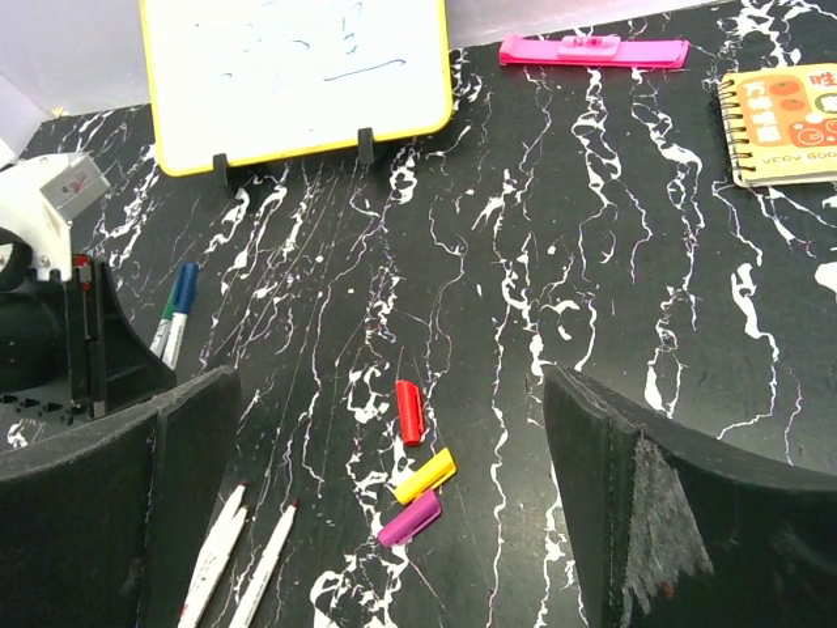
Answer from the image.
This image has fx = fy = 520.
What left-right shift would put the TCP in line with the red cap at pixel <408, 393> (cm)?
right: 0.3
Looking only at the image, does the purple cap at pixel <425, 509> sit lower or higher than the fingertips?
lower
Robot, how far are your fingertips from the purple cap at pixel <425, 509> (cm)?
17.5
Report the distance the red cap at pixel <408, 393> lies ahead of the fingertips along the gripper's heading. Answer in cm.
9.5
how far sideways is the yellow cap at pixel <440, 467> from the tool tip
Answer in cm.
right: 2.1
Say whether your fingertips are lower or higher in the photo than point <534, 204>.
lower
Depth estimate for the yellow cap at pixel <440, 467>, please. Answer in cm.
30.6
